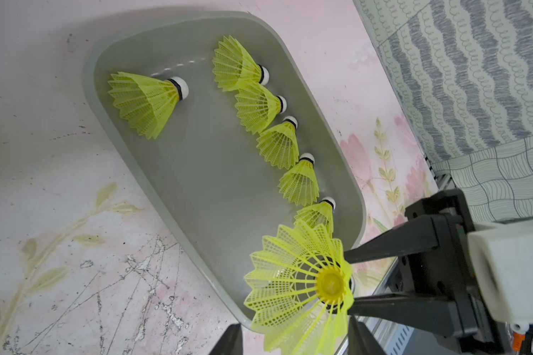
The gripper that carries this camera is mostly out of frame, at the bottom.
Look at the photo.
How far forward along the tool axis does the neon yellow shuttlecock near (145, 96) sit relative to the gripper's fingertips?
19.8 centimeters

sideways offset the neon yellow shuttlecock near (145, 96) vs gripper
left: 15.1 centimeters

